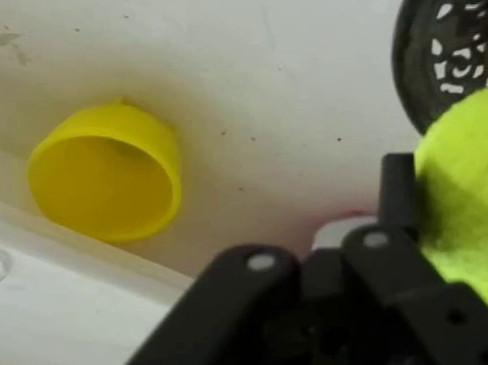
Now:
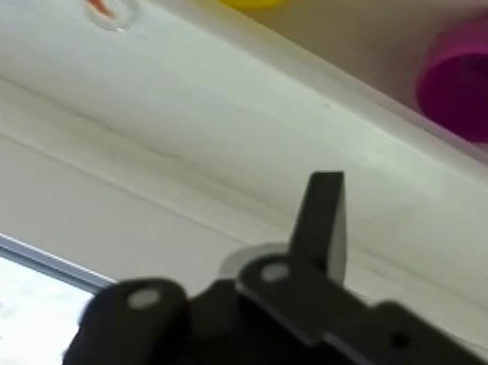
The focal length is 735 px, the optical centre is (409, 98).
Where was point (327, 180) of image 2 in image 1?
on the gripper
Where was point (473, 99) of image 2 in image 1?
hidden
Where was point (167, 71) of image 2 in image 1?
[44, 318]
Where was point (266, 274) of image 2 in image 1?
on the gripper
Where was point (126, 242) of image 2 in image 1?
out of view
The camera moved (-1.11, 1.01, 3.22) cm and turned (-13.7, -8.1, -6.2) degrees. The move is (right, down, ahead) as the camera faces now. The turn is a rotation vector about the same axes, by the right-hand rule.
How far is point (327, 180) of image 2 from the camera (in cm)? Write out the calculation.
Same point in image 1: it moves with the camera, so can't triangulate
Depth ≈ 15.2 cm
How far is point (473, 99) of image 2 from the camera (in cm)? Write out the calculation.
Same point in image 1: hidden, so can't triangulate
Depth ≈ 34.2 cm
